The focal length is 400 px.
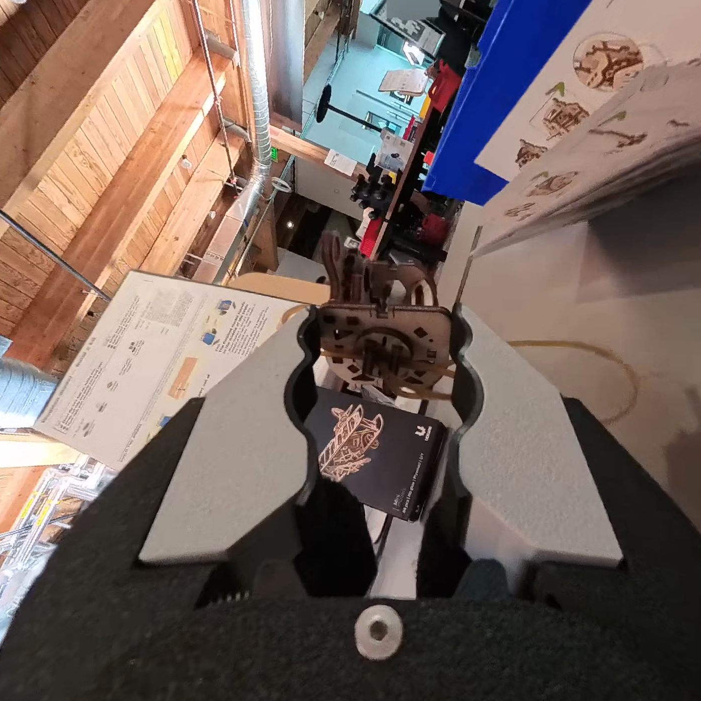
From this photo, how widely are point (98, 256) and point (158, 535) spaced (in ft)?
15.715

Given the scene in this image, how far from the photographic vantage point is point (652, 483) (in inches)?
2.68

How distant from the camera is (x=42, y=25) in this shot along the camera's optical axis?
304.5 cm

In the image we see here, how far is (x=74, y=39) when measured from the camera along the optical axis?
126.16 inches

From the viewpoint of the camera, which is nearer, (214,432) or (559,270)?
(214,432)

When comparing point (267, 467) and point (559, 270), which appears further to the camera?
point (559, 270)

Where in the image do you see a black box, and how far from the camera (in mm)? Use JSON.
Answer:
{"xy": [379, 460], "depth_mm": 380}

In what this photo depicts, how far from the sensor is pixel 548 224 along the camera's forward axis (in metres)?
0.220

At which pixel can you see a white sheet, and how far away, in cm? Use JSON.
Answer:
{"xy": [155, 366], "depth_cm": 60.6}

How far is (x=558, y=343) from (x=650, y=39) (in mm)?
149

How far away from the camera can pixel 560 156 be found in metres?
0.152

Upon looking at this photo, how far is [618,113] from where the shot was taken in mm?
120

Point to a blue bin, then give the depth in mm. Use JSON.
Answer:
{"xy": [519, 44], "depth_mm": 294}

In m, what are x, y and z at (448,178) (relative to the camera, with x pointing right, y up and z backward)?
(0.112, 0.192, -0.445)

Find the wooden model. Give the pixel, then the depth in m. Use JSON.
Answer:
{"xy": [382, 340], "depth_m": 0.133}

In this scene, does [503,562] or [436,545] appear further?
[436,545]

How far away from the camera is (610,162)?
0.475ft

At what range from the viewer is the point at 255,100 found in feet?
16.369

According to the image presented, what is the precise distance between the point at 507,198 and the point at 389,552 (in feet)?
1.195

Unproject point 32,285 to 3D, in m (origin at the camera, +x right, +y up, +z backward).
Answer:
(-2.801, 0.573, -3.874)

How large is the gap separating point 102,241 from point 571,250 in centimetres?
475.3
